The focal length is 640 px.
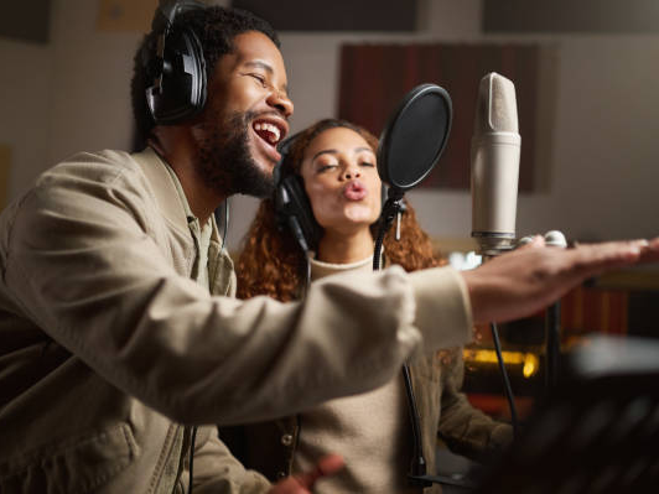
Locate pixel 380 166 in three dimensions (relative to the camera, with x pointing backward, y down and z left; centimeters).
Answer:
(-98, -12, -8)

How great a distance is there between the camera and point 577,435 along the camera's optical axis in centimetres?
43

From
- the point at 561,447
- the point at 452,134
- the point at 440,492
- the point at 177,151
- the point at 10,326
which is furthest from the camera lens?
the point at 452,134

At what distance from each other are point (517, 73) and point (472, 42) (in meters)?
0.35

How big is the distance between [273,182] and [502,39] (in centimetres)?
321

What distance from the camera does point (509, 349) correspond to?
50.3 inches

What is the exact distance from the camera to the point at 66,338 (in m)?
0.70

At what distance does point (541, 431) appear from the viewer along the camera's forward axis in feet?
1.36

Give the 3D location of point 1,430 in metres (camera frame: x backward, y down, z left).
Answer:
(-0.86, 0.25, 0.44)

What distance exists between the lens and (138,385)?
62 centimetres

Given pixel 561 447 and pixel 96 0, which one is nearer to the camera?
pixel 561 447

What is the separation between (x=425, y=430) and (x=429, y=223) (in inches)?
97.4

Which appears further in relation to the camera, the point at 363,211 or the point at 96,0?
the point at 96,0

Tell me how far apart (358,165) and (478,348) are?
2.30 feet

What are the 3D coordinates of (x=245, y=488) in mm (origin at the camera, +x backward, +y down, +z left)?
(-1227, 465, 161)

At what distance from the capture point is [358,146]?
1.84 meters

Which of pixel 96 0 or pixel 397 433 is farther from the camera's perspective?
pixel 96 0

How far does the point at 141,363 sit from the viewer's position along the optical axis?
62 centimetres

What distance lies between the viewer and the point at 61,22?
4.31 meters

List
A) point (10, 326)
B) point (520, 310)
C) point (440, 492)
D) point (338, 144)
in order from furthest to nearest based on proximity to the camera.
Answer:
1. point (338, 144)
2. point (440, 492)
3. point (10, 326)
4. point (520, 310)

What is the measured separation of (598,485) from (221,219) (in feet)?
9.82

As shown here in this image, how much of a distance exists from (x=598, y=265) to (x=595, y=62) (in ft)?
12.4

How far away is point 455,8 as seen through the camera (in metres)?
4.13
